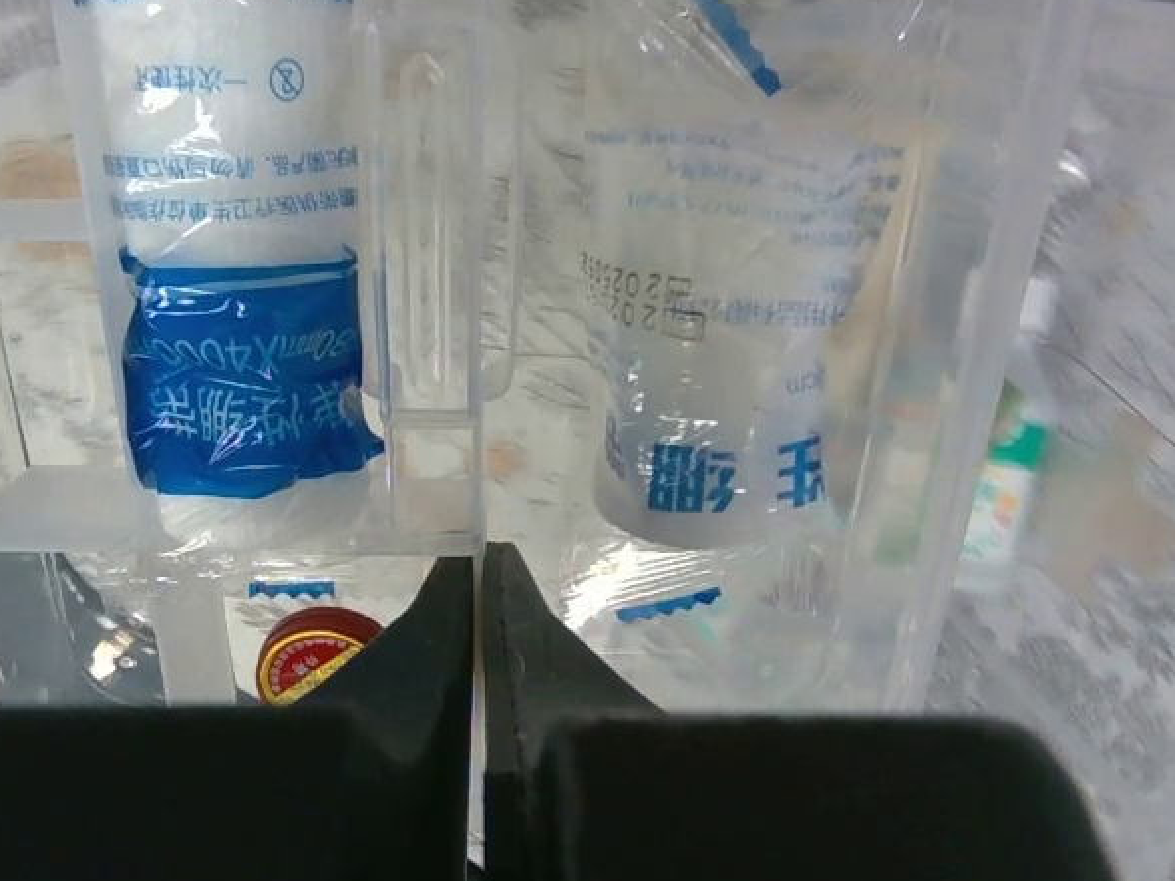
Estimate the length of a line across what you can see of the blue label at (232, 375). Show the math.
Physical span ≈ 3.0 cm
Endpoints: (126, 375), (358, 375)
Apparent span = 358 − 126 = 232 px
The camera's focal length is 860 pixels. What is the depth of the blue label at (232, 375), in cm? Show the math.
Distance = focal length × physical span / apparent span = 860 × 3.0 / 232 = 11.1 cm
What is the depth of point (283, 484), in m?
0.115
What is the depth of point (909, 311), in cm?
28.9
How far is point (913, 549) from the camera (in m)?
0.310
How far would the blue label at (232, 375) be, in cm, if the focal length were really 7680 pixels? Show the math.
Distance = focal length × physical span / apparent span = 7680 × 3.0 / 232 = 99.3 cm
